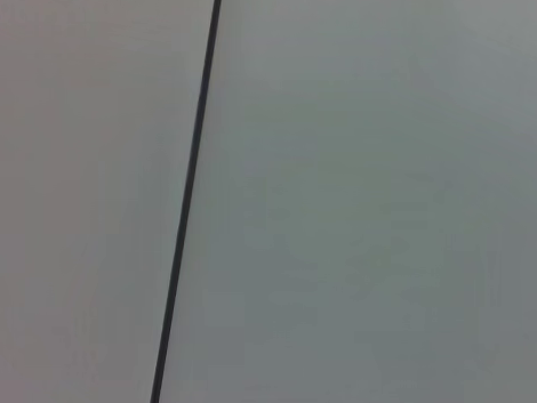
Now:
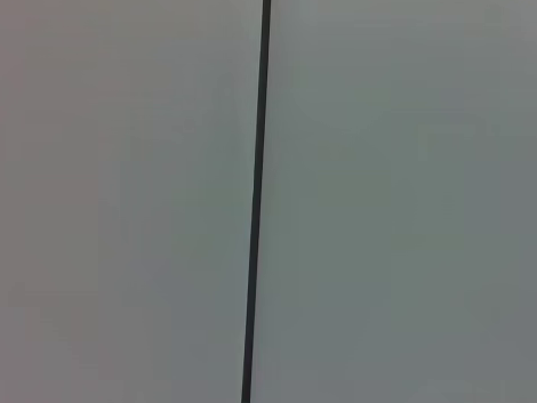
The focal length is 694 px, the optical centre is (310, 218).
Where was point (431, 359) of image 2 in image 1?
[336, 399]
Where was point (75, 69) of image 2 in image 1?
[22, 97]
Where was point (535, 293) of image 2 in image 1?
[438, 344]
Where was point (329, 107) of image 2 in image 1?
[262, 154]
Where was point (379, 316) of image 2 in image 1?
[291, 355]
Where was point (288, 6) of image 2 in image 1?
[232, 58]
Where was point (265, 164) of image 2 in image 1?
[196, 202]
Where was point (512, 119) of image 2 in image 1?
[429, 180]
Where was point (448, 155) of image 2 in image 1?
[368, 208]
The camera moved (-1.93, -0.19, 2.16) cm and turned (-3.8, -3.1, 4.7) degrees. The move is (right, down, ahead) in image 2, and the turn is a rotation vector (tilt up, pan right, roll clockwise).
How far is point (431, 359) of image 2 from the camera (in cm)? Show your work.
Match in image 1: (336, 399)
Lens distortion: small
Without the rotation = (336, 399) rotated by (3.8, 3.1, -4.7) degrees = (386, 347)
Shift in x = 386 − 431 = -45 px
Pixels from centre = 386 − 310 = 76 px
Depth = (focal length × move right − pixels from centre × move ahead) / shift = (694 × (-1.93) − 76 × 2.16) / (-45) = (-1339.42 − 164.16) / (-45) = -1503.58 / (-45) = 33.4 cm
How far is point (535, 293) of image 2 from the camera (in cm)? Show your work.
Match in image 1: (438, 344)
Lens distortion: small
Without the rotation = (438, 344) rotated by (3.8, 3.1, -4.7) degrees = (484, 286)
Shift in x = 484 − 535 = -51 px
Pixels from centre = 484 − 310 = 174 px
Depth = (focal length × move right − pixels from centre × move ahead) / shift = (694 × (-1.93) − 174 × 2.16) / (-51) = (-1339.42 − 375.84) / (-51) = -1715.26 / (-51) = 33.6 cm
